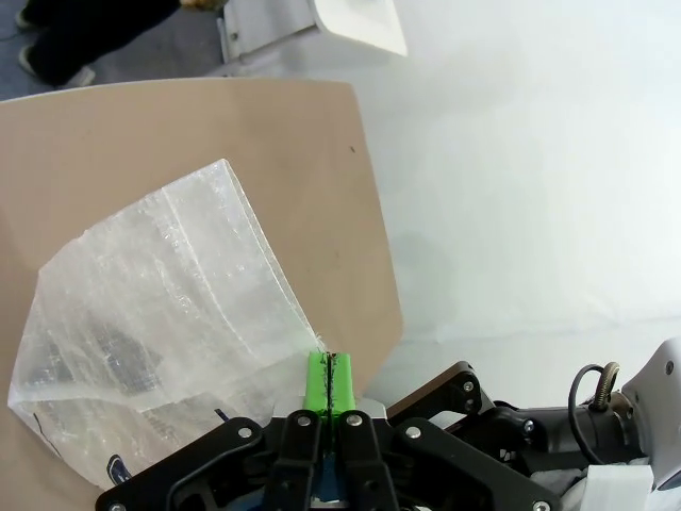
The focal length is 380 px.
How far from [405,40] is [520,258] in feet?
3.156

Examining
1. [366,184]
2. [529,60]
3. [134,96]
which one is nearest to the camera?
[134,96]

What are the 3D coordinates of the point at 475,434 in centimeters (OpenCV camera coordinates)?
(5.9, 7.4, 16.3)

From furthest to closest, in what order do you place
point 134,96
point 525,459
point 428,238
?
point 428,238, point 134,96, point 525,459

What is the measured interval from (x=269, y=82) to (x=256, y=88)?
3.9 cm

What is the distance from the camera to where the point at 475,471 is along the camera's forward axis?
0.269 feet

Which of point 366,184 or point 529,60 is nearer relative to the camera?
point 366,184

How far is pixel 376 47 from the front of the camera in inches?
37.03

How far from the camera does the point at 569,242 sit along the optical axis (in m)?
1.283

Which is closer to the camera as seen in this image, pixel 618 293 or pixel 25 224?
pixel 25 224

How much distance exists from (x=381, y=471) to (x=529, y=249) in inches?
57.74

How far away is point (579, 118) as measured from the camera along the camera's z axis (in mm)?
1117

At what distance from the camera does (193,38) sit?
151.4 cm

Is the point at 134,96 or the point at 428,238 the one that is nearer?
the point at 134,96

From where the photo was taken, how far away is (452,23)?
1.192 metres

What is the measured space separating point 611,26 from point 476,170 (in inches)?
31.38

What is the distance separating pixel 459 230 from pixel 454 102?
49.9 centimetres

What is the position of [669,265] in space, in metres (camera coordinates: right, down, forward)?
(1.230, -0.040, 1.112)

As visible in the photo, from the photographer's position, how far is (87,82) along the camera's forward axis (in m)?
1.070

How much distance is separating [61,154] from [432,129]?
52.42 inches

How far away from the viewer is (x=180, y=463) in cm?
8.2

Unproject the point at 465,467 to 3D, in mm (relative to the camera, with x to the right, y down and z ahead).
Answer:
(29, 47, 83)

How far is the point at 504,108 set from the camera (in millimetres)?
1228
